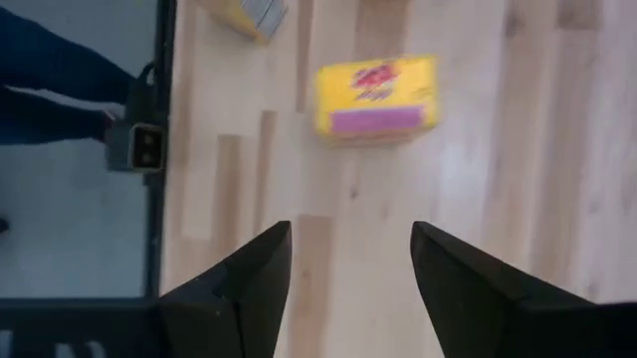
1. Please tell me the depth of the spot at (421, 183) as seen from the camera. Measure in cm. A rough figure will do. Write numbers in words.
Thirty centimetres
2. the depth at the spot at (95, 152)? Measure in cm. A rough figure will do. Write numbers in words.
One hundred twenty centimetres
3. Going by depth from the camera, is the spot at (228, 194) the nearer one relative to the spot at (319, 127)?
No
